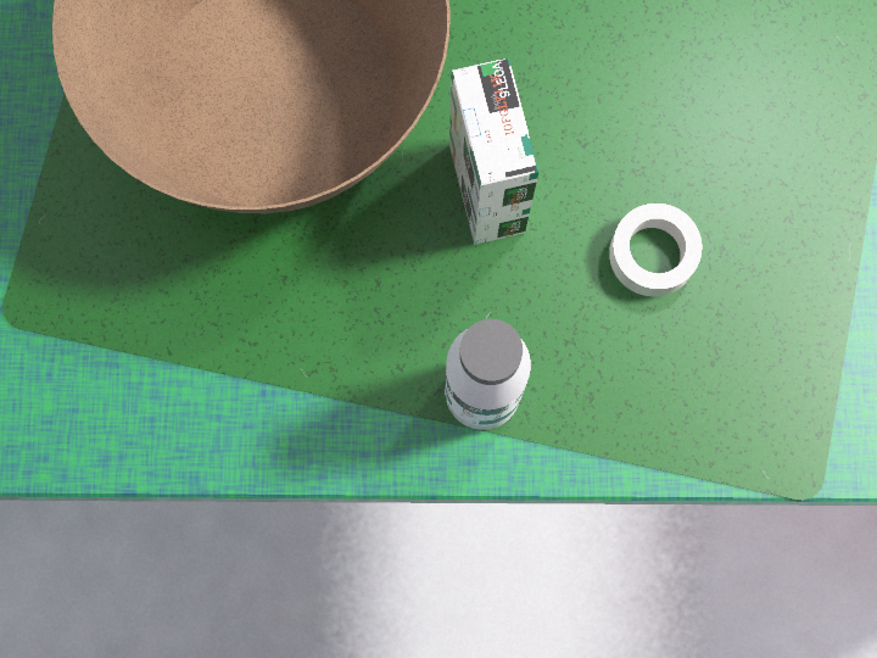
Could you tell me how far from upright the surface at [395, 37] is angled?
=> approximately 19°
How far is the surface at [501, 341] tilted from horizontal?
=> approximately 0°
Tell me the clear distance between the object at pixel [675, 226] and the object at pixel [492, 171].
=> approximately 2.0 in
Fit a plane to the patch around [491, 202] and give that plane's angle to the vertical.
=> approximately 0°
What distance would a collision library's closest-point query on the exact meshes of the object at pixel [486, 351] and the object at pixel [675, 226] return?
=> approximately 3.2 in
